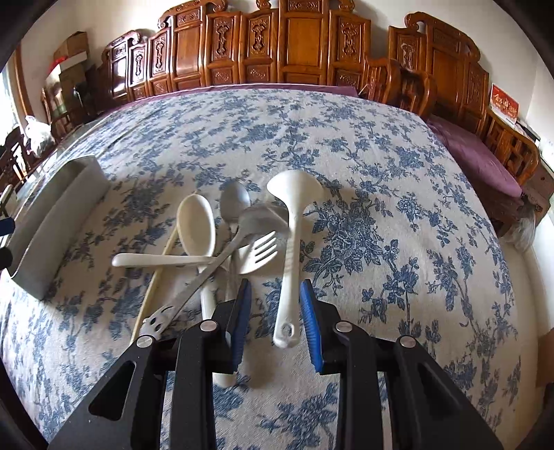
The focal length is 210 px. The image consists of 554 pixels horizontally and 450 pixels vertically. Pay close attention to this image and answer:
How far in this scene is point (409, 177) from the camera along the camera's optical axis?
232 millimetres

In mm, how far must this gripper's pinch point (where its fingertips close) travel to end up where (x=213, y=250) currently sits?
66

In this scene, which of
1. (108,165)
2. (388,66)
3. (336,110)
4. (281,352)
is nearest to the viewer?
(281,352)

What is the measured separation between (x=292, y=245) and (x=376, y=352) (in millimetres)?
101

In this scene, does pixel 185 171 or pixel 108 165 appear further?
pixel 108 165

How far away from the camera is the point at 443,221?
186 millimetres

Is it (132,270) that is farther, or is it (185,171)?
(185,171)

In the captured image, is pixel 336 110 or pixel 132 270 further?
pixel 336 110

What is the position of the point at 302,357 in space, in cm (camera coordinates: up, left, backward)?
(-7.8, -1.7, -11.9)

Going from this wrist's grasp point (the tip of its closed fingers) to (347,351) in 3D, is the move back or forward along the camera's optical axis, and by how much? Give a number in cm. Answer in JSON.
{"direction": "back", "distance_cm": 6.4}

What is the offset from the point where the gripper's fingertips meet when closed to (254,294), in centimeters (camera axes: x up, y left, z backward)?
(-0.6, 1.6, -1.8)

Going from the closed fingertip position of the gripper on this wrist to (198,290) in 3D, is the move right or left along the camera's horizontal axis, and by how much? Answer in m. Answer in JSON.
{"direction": "left", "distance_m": 0.058}

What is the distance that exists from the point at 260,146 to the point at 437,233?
0.240 meters

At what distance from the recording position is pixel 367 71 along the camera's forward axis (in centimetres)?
70.3

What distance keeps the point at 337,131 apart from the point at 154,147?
0.993ft

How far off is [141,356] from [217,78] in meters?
1.363

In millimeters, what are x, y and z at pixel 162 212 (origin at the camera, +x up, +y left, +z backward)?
(22, 118, -198)

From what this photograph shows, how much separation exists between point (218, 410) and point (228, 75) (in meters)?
1.354

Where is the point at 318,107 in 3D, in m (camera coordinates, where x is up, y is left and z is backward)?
(0.254, -0.085, -0.372)

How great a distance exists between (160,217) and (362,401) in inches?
8.53

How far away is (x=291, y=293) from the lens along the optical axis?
0.432ft

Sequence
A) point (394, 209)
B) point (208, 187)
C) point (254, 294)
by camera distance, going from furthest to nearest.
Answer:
point (208, 187) > point (394, 209) > point (254, 294)

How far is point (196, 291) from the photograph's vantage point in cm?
14.7

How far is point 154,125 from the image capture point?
363 millimetres

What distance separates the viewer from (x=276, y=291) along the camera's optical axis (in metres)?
0.148

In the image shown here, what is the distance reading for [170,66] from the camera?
93.5 cm

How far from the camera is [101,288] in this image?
0.471 ft
